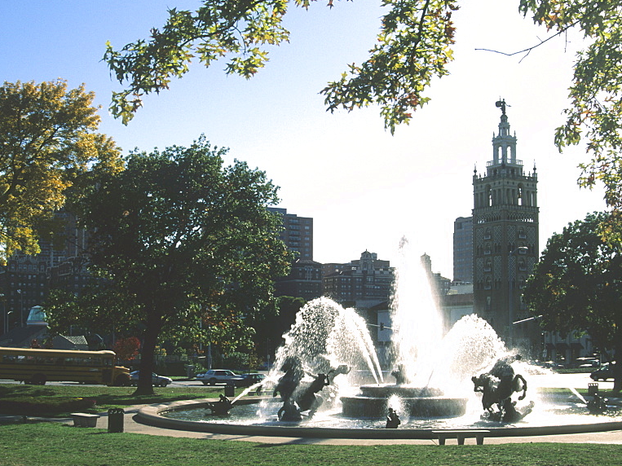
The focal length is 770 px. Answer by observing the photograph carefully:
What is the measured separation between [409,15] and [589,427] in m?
14.1

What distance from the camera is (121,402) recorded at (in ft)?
106

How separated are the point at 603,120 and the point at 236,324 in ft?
102

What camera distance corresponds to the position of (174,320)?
39.2 metres

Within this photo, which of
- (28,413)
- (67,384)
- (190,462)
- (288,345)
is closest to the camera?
(190,462)

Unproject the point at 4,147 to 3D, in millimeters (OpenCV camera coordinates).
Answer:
(-12949, -3633, 33271)

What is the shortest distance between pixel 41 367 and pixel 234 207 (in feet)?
74.6

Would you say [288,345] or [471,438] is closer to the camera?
[471,438]

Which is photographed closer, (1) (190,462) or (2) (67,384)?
(1) (190,462)

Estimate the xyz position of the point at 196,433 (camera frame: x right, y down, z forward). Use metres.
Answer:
(-2.92, 5.13, 19.85)

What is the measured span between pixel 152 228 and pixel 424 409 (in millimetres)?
19520

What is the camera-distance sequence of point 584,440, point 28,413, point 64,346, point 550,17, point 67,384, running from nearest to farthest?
point 550,17, point 584,440, point 28,413, point 67,384, point 64,346

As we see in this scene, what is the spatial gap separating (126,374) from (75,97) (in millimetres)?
26063

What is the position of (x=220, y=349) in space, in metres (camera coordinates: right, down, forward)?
(-4.90, 6.34, 42.01)

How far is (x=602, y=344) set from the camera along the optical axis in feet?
157

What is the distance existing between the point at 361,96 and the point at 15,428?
15.6 metres

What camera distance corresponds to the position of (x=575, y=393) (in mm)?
36139

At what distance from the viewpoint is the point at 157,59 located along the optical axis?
8300 mm

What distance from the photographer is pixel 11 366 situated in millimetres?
51964

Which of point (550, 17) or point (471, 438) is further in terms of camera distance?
point (471, 438)

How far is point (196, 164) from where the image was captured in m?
38.9

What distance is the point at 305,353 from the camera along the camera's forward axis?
59996 mm

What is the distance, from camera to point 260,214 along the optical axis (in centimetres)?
3925
